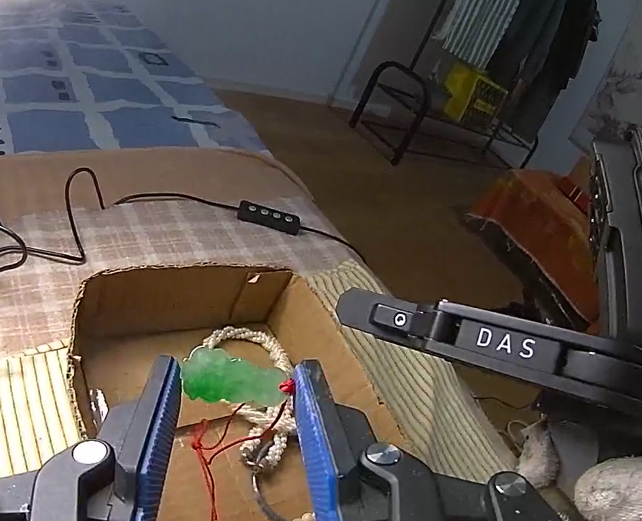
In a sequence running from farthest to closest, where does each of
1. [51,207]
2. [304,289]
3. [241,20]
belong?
[241,20], [51,207], [304,289]

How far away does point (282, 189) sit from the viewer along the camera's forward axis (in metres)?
0.557

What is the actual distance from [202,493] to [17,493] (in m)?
0.193

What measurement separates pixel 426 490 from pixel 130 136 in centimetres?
56.7

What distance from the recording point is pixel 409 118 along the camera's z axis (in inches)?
94.41

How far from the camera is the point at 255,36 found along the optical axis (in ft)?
5.377

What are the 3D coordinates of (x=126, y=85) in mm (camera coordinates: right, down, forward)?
(-326, -309, 658)

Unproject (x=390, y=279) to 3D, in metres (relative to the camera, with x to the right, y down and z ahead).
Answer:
(0.191, 0.050, 1.189)

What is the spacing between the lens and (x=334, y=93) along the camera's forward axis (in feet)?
6.878

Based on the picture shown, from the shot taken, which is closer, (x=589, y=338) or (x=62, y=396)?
(x=589, y=338)

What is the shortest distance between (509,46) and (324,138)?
1.170 meters

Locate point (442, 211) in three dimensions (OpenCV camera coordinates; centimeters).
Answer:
(49.0, -19.2, 169.2)

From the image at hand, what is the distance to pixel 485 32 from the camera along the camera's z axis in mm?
1749

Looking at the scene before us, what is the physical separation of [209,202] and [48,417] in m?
0.291

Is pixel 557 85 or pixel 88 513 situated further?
pixel 557 85

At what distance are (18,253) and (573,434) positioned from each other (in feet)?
1.258

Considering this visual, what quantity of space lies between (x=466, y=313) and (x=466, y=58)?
203.5 centimetres

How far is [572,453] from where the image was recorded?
13.4cm

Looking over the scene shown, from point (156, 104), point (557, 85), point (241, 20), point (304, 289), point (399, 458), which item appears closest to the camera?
point (399, 458)

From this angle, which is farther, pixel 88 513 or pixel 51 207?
pixel 51 207

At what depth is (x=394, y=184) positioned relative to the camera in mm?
1686

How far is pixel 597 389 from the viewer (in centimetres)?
10.5

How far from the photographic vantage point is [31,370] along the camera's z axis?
0.230 metres
